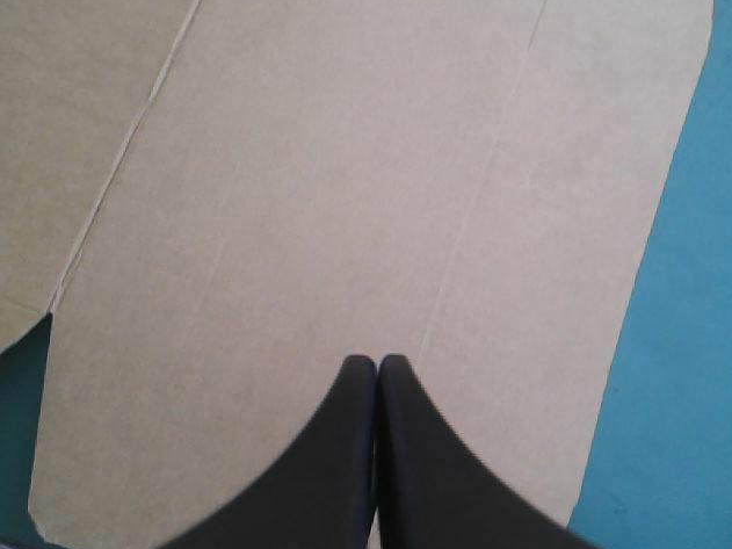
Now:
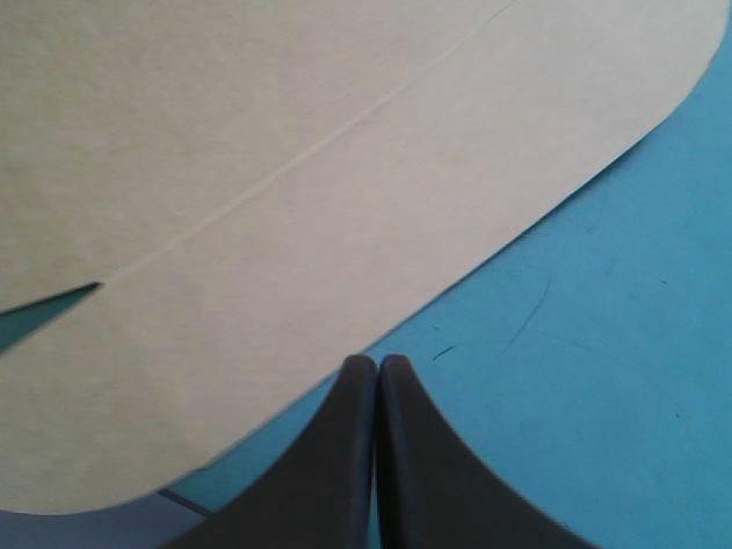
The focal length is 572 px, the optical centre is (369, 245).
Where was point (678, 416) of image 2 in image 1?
[614, 521]
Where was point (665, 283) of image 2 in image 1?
[615, 398]
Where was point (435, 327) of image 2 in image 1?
hidden
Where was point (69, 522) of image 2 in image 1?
out of view
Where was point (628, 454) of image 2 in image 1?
out of view
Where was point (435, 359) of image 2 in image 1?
hidden
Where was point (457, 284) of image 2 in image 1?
hidden
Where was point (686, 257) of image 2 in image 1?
[637, 370]
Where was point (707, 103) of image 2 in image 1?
[676, 201]
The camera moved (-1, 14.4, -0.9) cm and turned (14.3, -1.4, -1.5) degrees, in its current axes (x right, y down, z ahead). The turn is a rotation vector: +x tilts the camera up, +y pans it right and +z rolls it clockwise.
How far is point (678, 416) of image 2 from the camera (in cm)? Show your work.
Same point in image 1: (614, 521)
Lens distortion: small
With the camera's turn undone = (614, 521) rotated by (-14.3, 1.4, 1.5) degrees = (666, 740)
Parallax in y = 740 − 416 = 324 px
Pixels from centre = 740 − 245 = 495 px
Depth = (focal length × move down − pixels from centre × move ahead) / parallax = (572 × 14.4 − 495 × (-0.9)) / 324 = (8236.8 − (-445.5)) / 324 = 8682.3 / 324 = 26.8 cm
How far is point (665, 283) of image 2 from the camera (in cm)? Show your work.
Same point in image 1: (615, 398)
Lens distortion: small
With the camera's turn undone = (615, 398) rotated by (-14.3, 1.4, 1.5) degrees = (653, 576)
Parallax in y = 576 − 283 = 293 px
Pixels from centre = 576 − 245 = 331 px
Depth = (focal length × move down − pixels from centre × move ahead) / parallax = (572 × 14.4 − 331 × (-0.9)) / 293 = (8236.8 − (-297.9)) / 293 = 8534.7 / 293 = 29.1 cm
